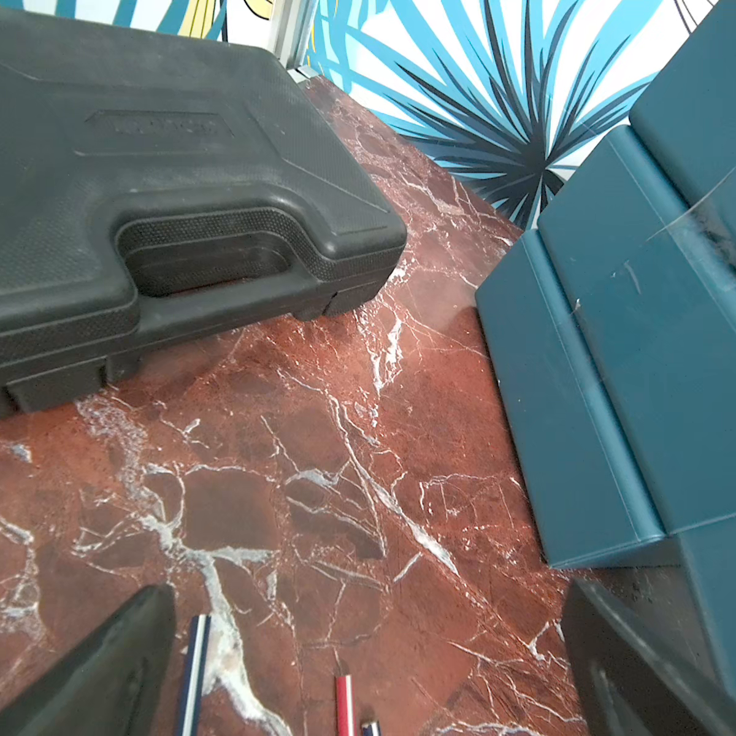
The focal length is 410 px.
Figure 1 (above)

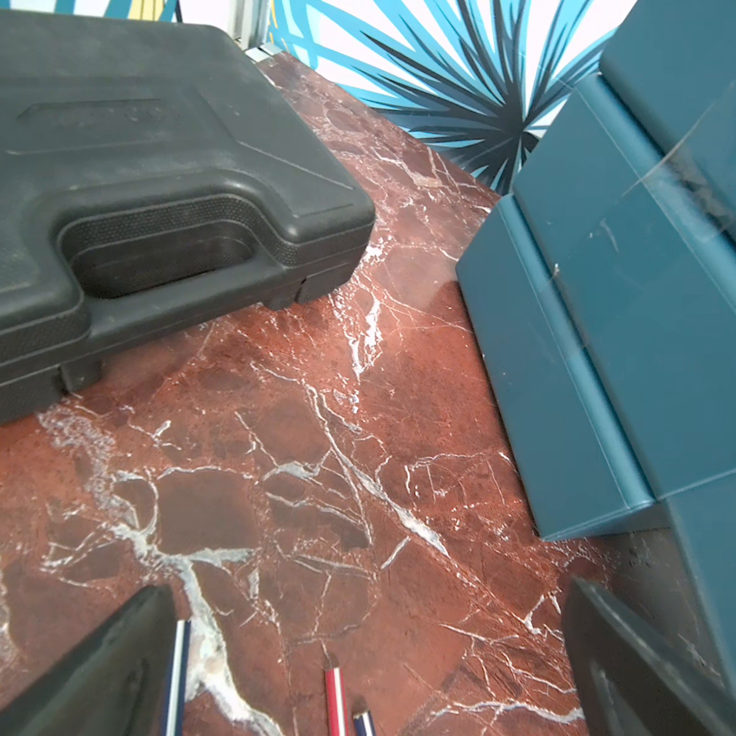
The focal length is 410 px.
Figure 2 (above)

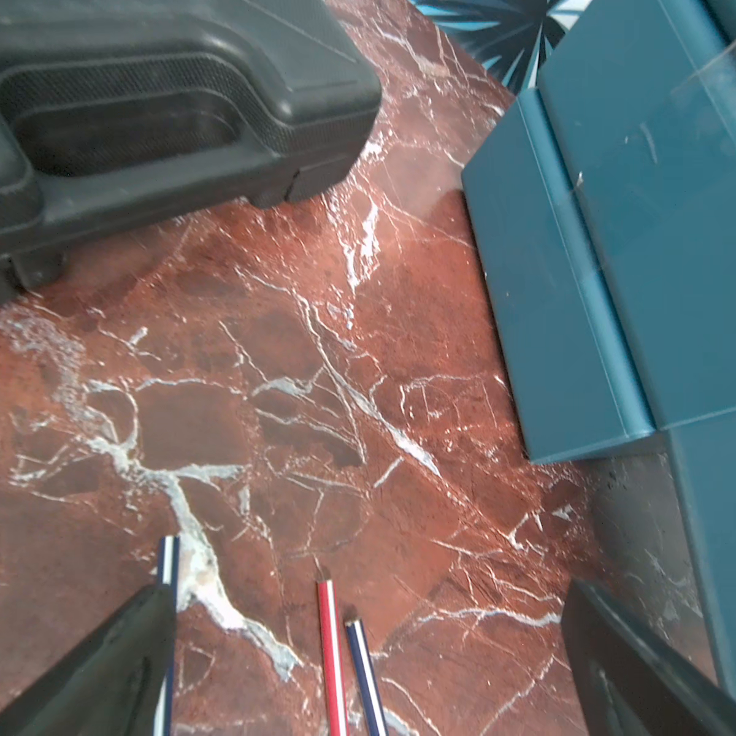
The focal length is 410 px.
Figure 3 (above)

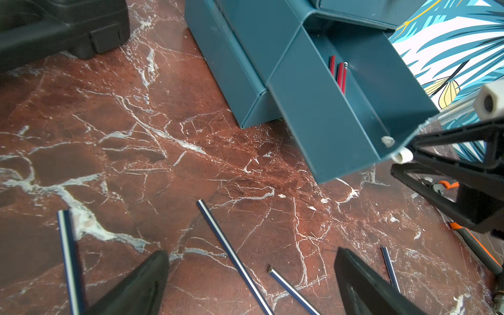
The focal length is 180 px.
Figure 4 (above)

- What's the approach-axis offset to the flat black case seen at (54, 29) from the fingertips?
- The gripper's remaining advance to be level with the flat black case seen at (54, 29) is 125 millimetres.
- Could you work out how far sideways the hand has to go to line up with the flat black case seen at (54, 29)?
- To line the gripper up with the flat black case seen at (54, 29), it needs to move 175 millimetres left.
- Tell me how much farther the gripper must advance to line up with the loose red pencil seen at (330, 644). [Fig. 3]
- Ignoring sideways offset, the loose red pencil seen at (330, 644) is ahead of the fingertips along the gripper's axis by 38 millimetres.
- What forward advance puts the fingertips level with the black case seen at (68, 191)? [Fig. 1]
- The black case seen at (68, 191) lies ahead of the gripper tips, along the gripper axis, by 115 millimetres.
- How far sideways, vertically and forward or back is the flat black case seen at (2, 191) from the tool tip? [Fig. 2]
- The arm brings its fingertips to the flat black case seen at (2, 191) by translating the gripper 140 millimetres left, 73 millimetres up and 106 millimetres forward.
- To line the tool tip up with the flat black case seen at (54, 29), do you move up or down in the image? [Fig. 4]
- For pointing at the flat black case seen at (54, 29), the required shift in the wrist image is up.
